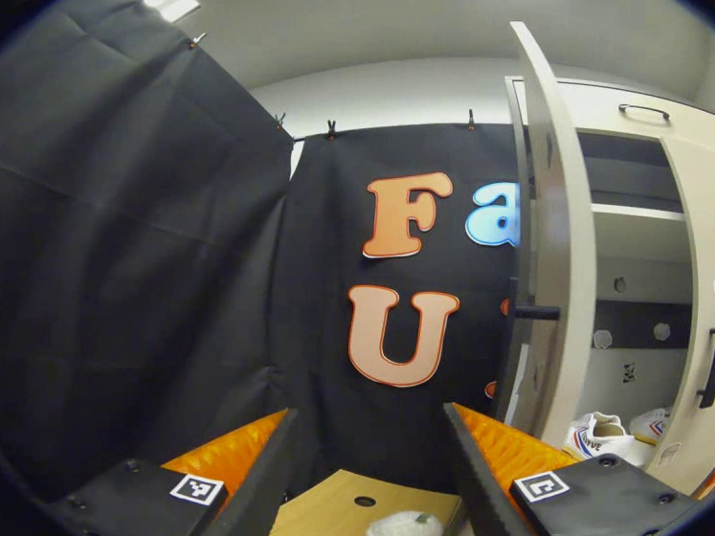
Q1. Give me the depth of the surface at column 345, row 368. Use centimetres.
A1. 88.8

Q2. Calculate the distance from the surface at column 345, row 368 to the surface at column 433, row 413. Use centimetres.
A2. 30.6

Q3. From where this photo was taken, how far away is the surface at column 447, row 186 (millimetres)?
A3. 878

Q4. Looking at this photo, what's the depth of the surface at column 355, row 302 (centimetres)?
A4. 89.8

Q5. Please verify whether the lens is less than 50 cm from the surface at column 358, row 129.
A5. No.

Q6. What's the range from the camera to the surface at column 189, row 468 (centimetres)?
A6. 7.4

